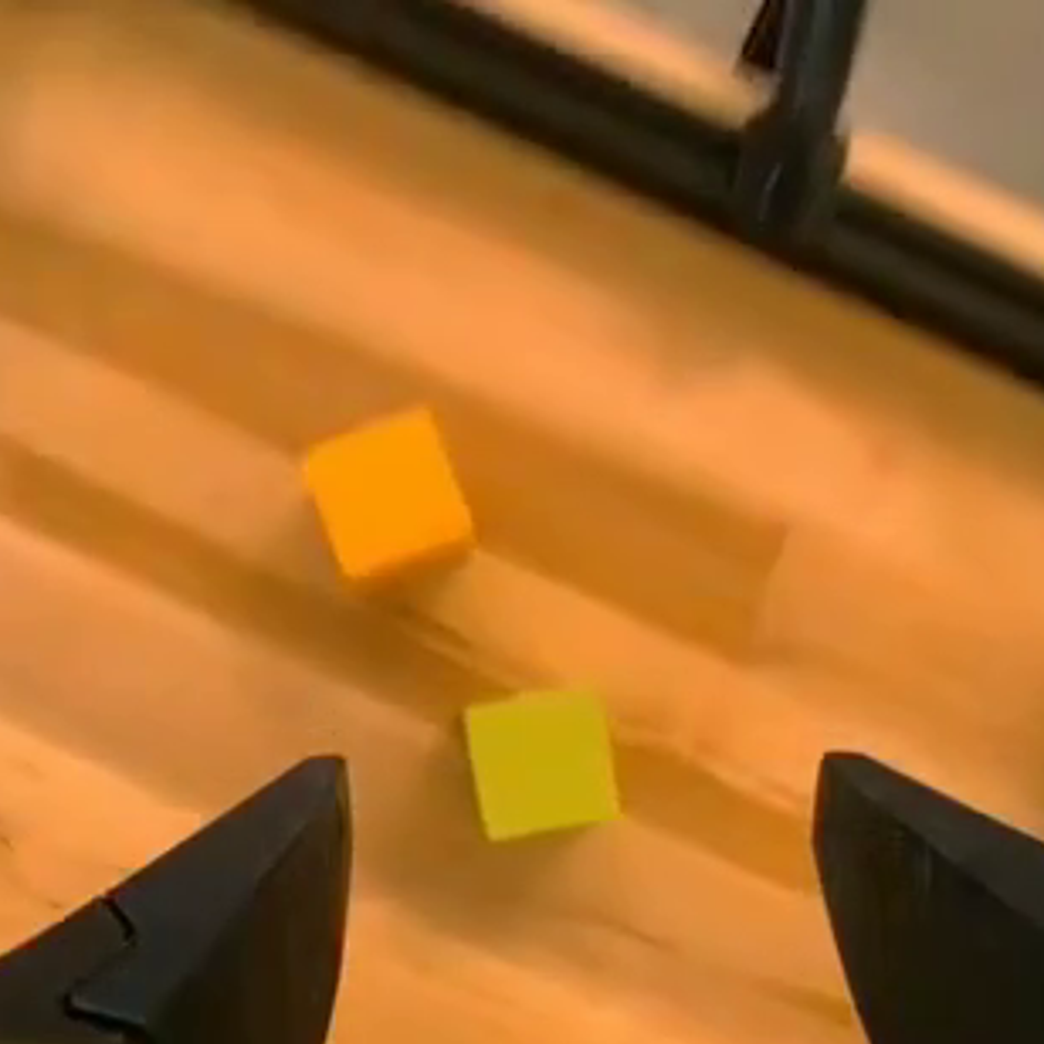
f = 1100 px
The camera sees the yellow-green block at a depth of 0.239 meters.
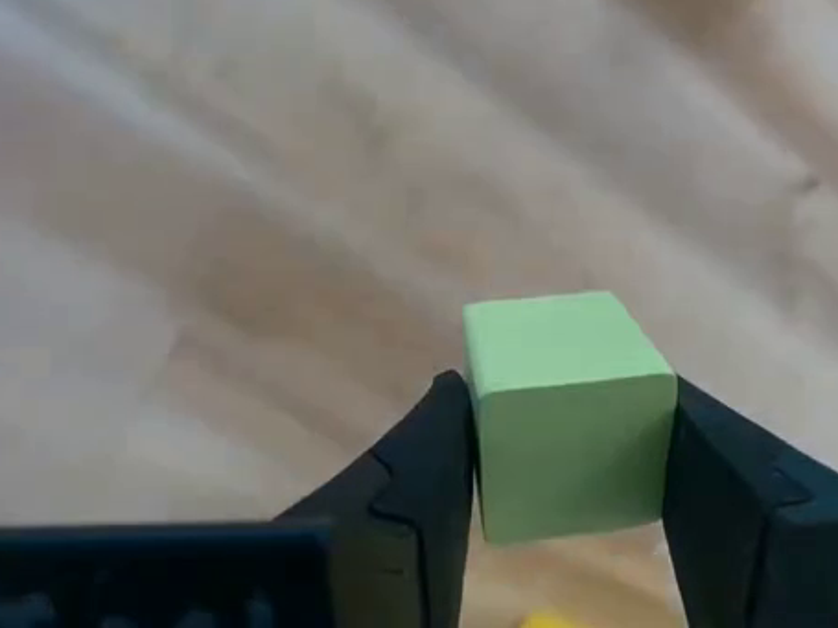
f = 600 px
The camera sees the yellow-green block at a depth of 0.085 meters.
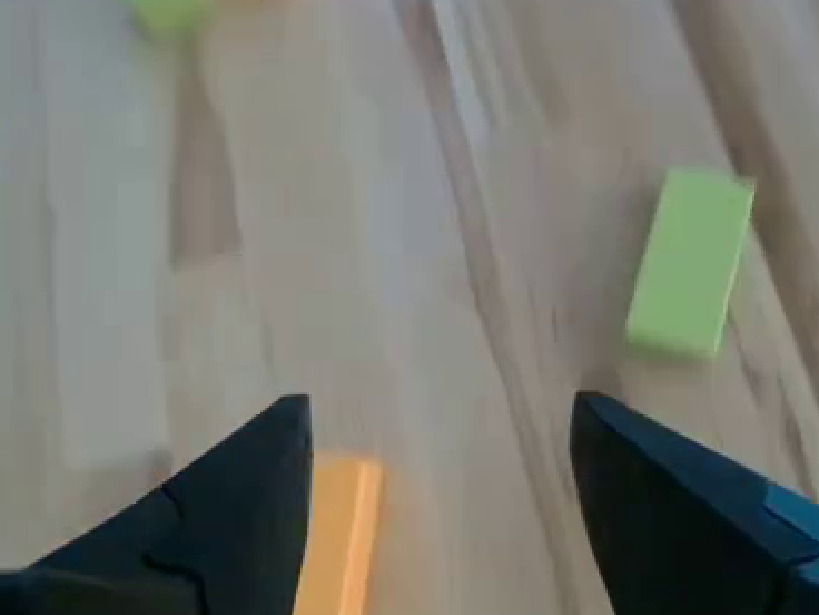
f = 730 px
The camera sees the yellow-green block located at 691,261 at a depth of 0.239 meters.
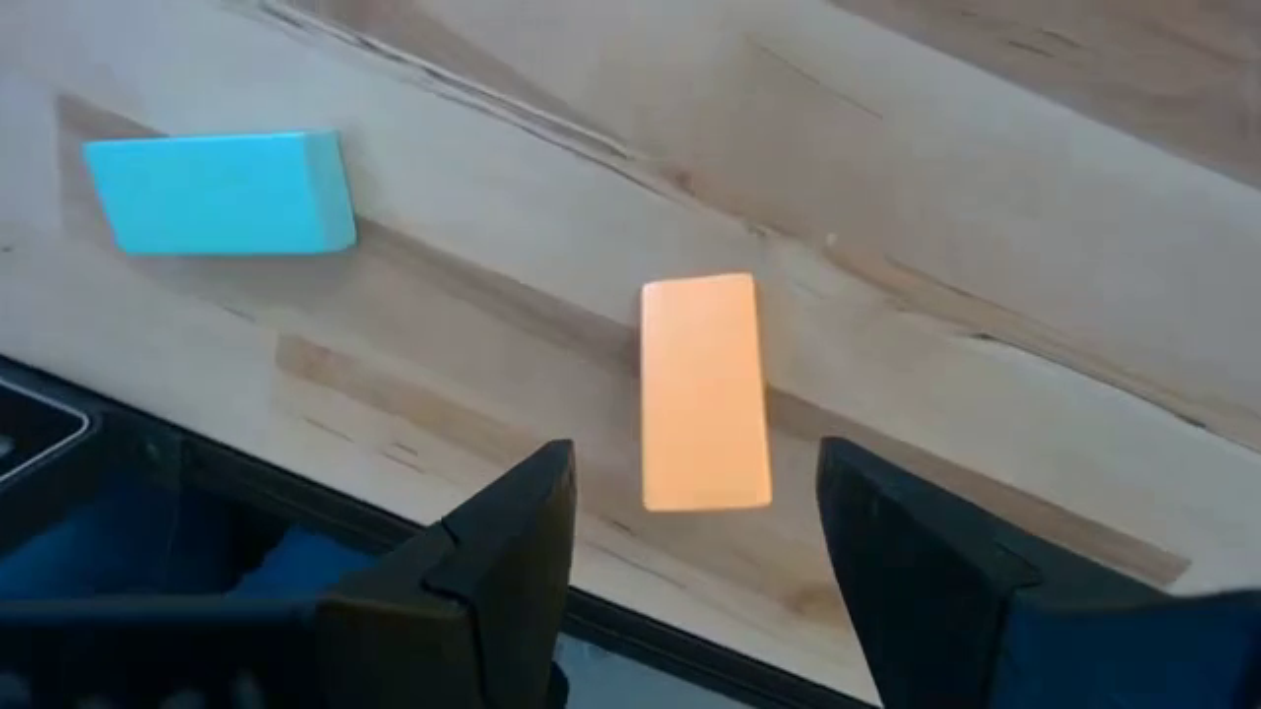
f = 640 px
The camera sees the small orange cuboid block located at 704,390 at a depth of 0.147 meters.
